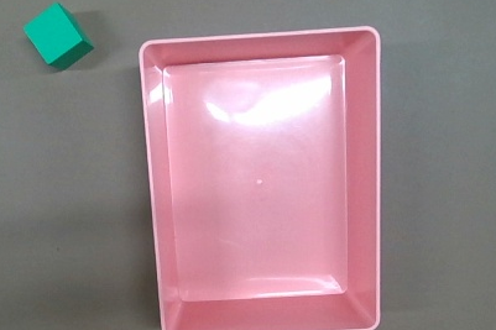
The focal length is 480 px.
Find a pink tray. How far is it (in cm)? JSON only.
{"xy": [262, 121], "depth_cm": 58.3}
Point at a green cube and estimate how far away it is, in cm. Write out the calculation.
Location: (56, 35)
Opposite edges: (39, 51), (77, 23)
Span in pixels = √((77 - 39)² + (51 - 23)²) = 47 px
Actual span ≈ 5.3 cm
Distance from the camera = focal length · actual span / span in pixels = 480 · 5.3 / 47 = 54.1 cm
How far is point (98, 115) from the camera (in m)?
0.588
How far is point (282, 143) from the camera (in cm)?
58.7
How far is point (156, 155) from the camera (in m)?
0.531
